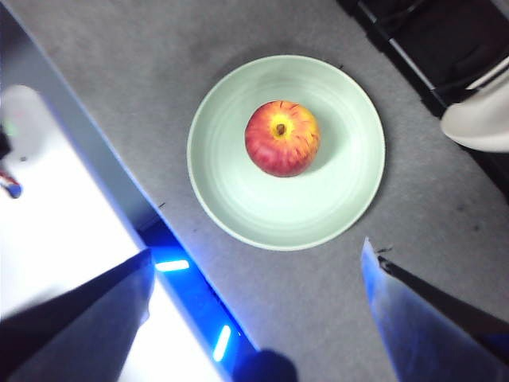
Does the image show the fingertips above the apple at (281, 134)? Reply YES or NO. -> NO
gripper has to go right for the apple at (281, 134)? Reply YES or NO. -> YES
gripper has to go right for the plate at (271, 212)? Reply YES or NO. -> YES
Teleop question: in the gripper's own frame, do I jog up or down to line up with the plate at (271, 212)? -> Down
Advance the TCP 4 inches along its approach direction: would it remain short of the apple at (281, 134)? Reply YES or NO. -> YES
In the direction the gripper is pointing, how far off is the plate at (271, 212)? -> About 23.1 centimetres
